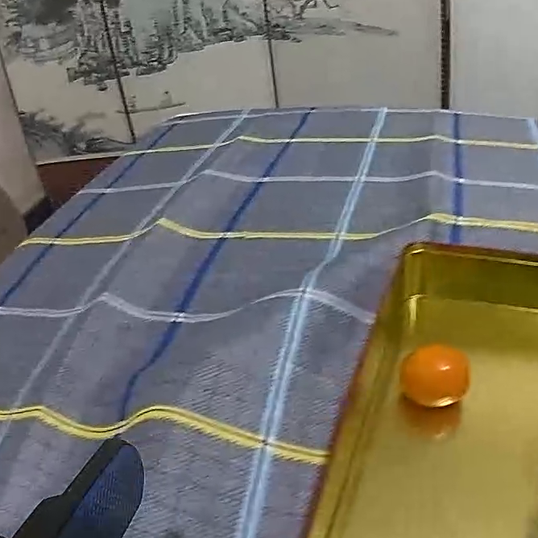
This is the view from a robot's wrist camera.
Question: Could you tell me the width of the orange fruit seen at column 432, row 373?
Answer: 3.8 centimetres

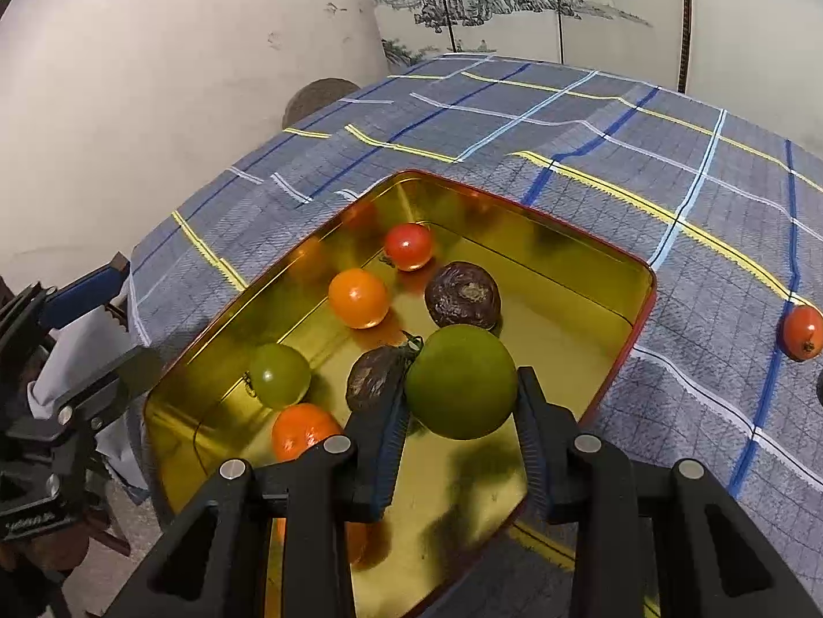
Question: Could you tell me the width of the red tomato seen at column 409, row 244?
Answer: 3.0 centimetres

